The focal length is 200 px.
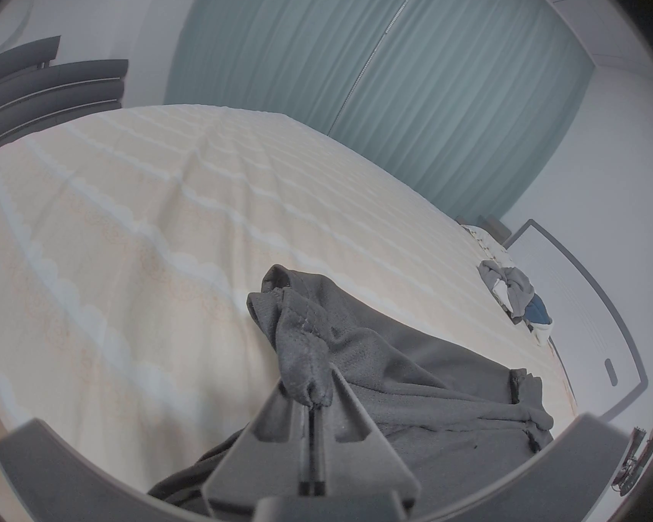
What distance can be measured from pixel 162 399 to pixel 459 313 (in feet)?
1.251

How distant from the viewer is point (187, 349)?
88mm

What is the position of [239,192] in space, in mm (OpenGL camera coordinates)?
(-102, 82, -216)

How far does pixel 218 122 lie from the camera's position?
39.0 centimetres

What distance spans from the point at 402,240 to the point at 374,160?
131.6 centimetres

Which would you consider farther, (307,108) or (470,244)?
(307,108)

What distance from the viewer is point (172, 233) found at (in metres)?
0.132

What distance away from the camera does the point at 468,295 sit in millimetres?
383

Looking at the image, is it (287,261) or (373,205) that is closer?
(287,261)

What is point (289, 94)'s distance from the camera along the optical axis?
3.942 ft

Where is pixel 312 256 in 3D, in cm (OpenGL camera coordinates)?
(-1.5, 0.5, -20.4)

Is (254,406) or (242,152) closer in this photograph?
(254,406)

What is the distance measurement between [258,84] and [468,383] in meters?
1.908

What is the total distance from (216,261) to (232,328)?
0.186 feet

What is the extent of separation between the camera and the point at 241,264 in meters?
0.152

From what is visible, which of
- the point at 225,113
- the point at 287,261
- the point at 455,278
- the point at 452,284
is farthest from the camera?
the point at 225,113

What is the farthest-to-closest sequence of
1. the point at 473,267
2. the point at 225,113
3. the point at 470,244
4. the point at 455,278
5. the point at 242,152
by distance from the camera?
the point at 470,244, the point at 473,267, the point at 225,113, the point at 455,278, the point at 242,152

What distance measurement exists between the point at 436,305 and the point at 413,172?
4.923ft

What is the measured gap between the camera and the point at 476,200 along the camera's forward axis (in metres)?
1.480

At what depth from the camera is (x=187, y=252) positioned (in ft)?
0.426

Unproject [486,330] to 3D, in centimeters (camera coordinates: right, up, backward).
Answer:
(31.8, -13.3, -32.0)

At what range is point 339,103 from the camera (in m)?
1.213

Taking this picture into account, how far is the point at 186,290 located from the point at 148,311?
28 mm
